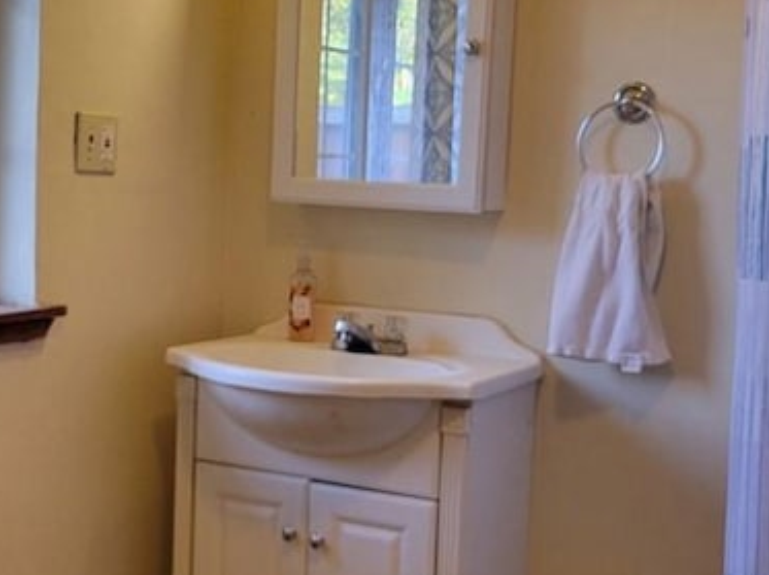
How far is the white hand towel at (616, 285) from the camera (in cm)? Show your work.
Edges: (638, 173), (623, 374)
True size ≈ 36.4 cm
Size in the image = √((638 − 623)² + (374 − 173)²) = 202 px
Focal length ≈ 1280 px
Distance = focal length × true size ÷ size in the image = 1280 × 36.4 ÷ 202 = 230.7 cm
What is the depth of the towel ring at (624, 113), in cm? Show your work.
Edges: (646, 83), (647, 176)
True size ≈ 17.1 cm
Size in the image = √((647 − 646)² + (176 − 83)²) = 93 px
Distance = focal length × true size ÷ size in the image = 1280 × 17.1 ÷ 93 = 235.4 cm
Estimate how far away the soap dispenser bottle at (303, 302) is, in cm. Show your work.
Edges: (303, 256), (300, 337)
True size ≈ 17.3 cm
Size in the image = √((303 − 300)² + (337 − 256)²) = 81 px
Distance = focal length × true size ÷ size in the image = 1280 × 17.3 ÷ 81 = 273.4 cm
